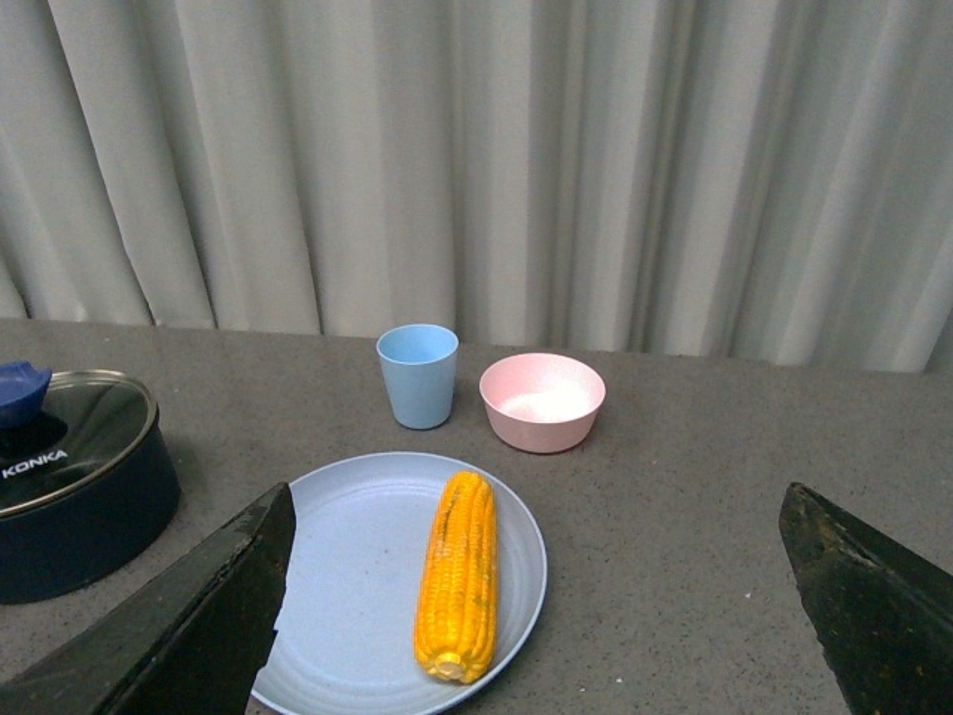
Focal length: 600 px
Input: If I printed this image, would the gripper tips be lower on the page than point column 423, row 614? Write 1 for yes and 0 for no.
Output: 0
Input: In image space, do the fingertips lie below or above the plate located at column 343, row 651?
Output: above
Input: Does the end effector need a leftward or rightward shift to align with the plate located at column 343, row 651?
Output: left
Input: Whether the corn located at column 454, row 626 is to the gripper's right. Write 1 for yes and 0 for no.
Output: 0
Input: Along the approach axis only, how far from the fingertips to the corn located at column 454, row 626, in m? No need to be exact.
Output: 0.14
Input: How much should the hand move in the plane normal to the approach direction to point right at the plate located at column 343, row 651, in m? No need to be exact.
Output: left: 0.09, then down: 0.27
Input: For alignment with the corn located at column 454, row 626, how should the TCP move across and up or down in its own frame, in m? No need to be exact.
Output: left: 0.02, then down: 0.23
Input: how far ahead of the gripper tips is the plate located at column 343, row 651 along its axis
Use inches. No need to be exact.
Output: 6
